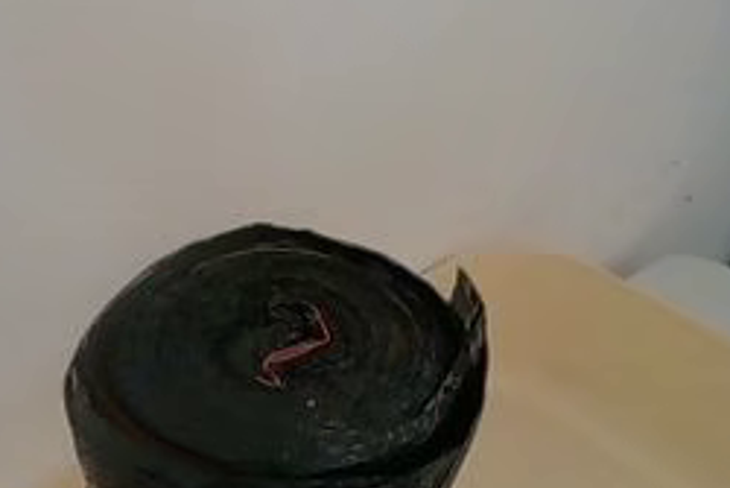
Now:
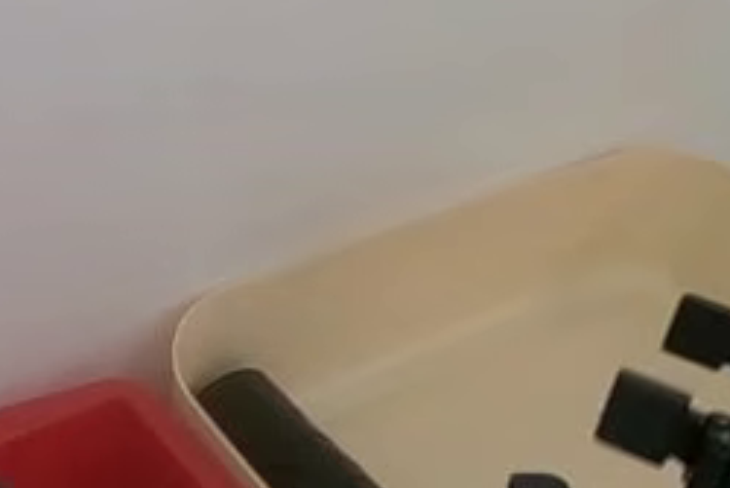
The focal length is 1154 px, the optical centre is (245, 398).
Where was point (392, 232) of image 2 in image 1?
hidden
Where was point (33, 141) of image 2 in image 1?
out of view
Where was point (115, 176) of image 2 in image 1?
out of view
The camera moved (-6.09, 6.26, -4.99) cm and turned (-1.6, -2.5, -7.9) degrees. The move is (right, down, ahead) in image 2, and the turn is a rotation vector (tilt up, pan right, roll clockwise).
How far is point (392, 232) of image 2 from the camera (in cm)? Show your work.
Match in image 1: hidden, so can't triangulate
Depth ≈ 52.4 cm
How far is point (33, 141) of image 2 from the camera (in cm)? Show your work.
Match in image 1: out of view, so can't triangulate
Depth ≈ 37.0 cm
